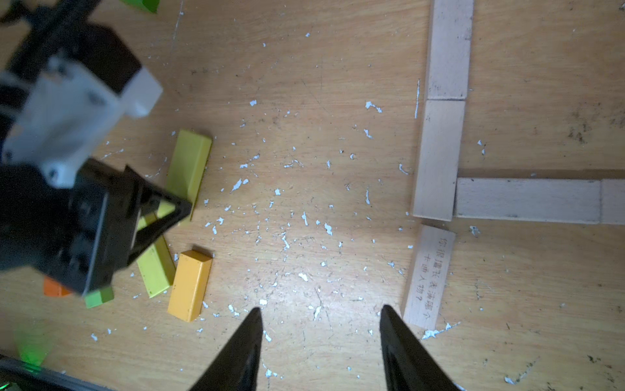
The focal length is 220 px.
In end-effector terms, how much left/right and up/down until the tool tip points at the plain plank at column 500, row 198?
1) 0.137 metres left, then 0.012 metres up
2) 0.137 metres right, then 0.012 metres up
2)
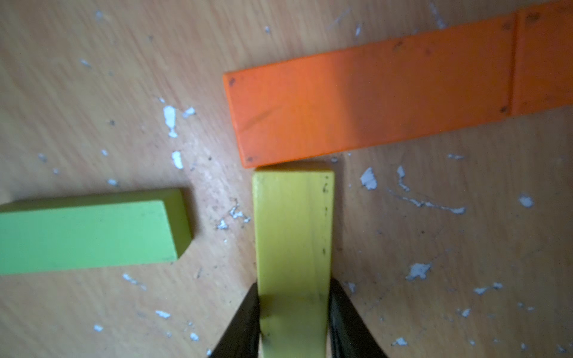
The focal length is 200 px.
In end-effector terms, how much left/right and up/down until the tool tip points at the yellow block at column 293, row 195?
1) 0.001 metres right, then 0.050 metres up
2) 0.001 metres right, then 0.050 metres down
1)
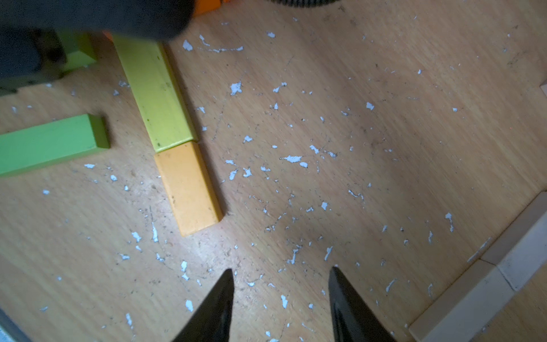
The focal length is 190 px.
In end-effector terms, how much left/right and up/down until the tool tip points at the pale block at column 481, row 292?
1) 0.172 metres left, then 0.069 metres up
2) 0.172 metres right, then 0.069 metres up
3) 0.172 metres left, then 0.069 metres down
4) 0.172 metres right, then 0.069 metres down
4)
